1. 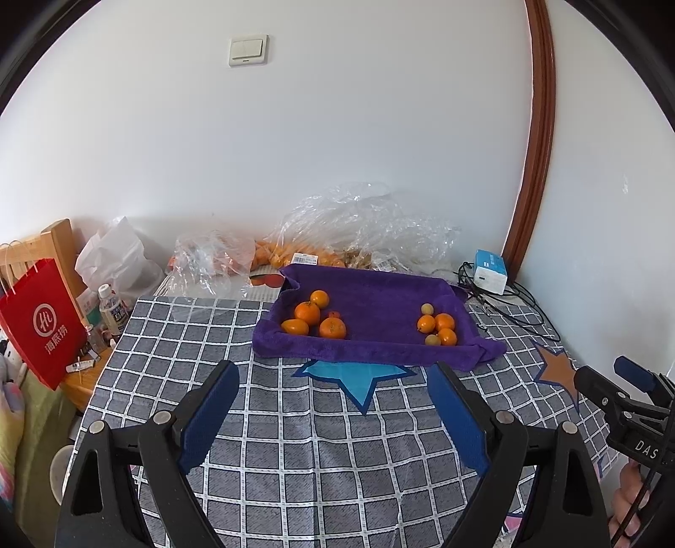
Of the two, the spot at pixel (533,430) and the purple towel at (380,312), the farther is the purple towel at (380,312).
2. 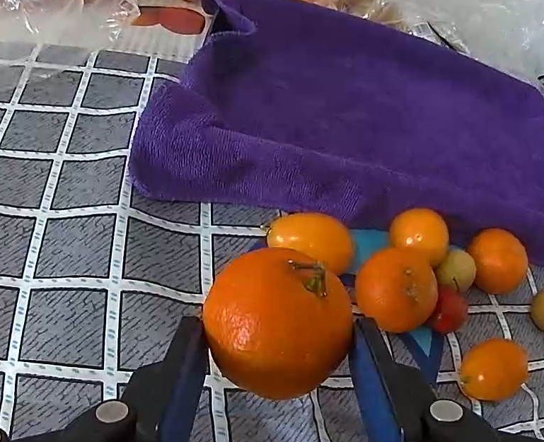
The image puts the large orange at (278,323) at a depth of 4.0 inches.
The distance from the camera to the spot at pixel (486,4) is 16.4 inches.
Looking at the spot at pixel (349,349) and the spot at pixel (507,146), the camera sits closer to the spot at pixel (349,349).
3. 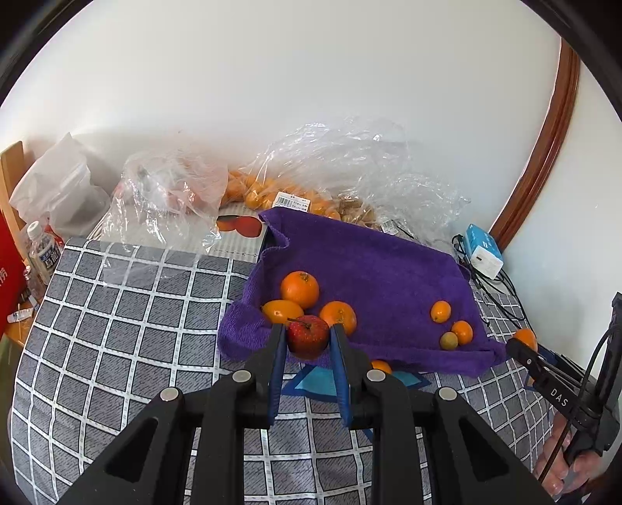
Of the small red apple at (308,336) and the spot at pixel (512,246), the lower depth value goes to the small red apple at (308,336).
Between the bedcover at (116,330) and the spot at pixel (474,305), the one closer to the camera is the bedcover at (116,330).
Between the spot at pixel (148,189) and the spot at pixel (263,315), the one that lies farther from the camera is the spot at pixel (148,189).
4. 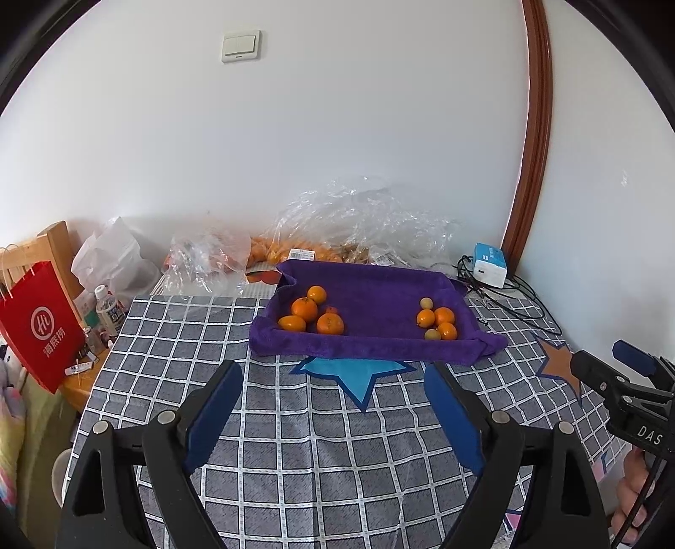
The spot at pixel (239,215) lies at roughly 23.3 inches from the camera.
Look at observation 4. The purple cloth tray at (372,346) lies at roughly 14.0 inches from the camera.
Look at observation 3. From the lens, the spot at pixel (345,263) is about 13.4 inches away.
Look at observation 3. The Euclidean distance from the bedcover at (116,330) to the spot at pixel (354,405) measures 9.5 inches.
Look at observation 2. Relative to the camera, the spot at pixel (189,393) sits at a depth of 3.6 inches.
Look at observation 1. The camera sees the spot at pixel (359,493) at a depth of 8.3 inches.
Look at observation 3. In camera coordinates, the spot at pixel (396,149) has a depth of 16.0 inches.
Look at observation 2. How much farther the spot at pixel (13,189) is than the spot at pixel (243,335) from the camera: 3.7 inches.
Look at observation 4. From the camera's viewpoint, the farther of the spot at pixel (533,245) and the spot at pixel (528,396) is the spot at pixel (533,245).
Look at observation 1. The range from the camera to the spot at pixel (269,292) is 19.6 inches.
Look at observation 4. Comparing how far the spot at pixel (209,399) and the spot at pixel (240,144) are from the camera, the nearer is the spot at pixel (209,399).
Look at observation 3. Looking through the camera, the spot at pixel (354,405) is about 2.7 inches away.
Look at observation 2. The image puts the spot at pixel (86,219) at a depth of 7.6 inches.
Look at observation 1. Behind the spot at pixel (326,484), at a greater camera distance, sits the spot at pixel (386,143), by 12.4 inches.
